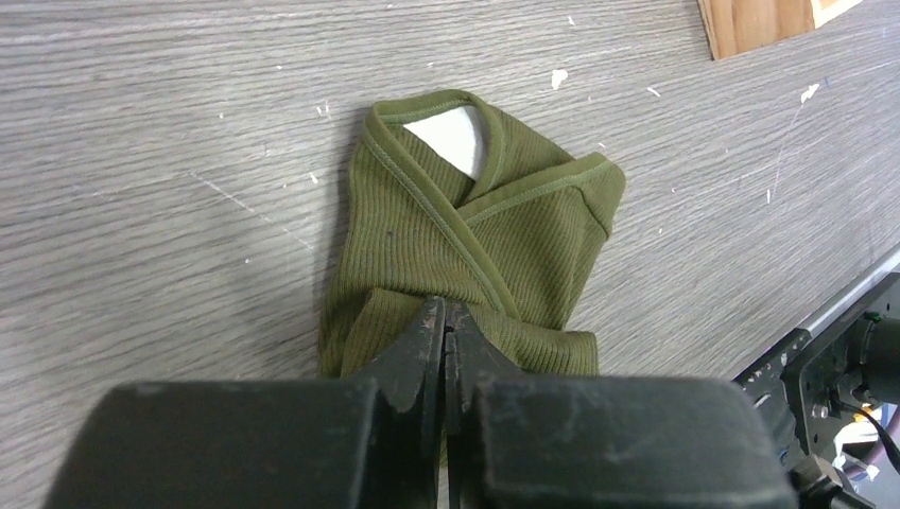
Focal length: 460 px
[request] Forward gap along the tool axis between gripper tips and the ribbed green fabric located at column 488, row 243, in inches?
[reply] Roughly 1.3 in.
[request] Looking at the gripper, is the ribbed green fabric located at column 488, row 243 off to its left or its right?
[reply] Right, as far as I can tell.
